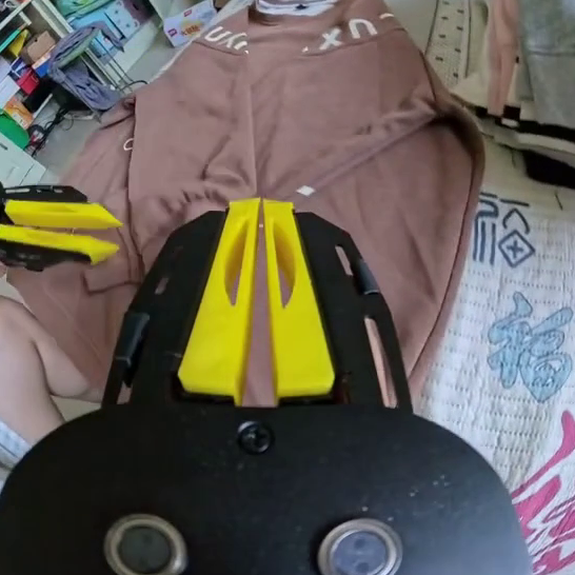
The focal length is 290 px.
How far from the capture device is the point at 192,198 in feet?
0.989

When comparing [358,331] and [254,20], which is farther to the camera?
[254,20]

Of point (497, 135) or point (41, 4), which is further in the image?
point (41, 4)

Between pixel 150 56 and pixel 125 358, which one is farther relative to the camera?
pixel 150 56

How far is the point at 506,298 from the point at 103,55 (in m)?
2.225

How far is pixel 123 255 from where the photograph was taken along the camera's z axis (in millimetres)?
291

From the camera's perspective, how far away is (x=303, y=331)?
0.075 metres

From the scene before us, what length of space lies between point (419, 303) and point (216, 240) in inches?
7.23

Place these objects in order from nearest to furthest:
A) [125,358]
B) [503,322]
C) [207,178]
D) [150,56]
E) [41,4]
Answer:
[125,358], [503,322], [207,178], [41,4], [150,56]

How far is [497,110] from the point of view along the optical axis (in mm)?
213

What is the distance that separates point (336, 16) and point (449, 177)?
367mm

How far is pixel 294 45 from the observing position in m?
0.349

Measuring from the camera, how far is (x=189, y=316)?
0.248ft

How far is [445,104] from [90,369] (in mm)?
474

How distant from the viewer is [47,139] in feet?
5.440

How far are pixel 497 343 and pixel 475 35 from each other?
0.424 metres

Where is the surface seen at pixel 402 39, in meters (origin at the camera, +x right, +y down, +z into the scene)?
(0.162, -0.306, 0.274)

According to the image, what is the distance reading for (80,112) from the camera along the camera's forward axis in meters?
1.540

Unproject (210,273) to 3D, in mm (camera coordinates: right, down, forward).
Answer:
(-23, -4, 85)

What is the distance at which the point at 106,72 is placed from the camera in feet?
4.308

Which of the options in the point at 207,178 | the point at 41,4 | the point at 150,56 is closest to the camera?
the point at 207,178

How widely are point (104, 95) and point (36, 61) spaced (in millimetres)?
609

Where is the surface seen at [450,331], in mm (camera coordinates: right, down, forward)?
(129, 40, 221)
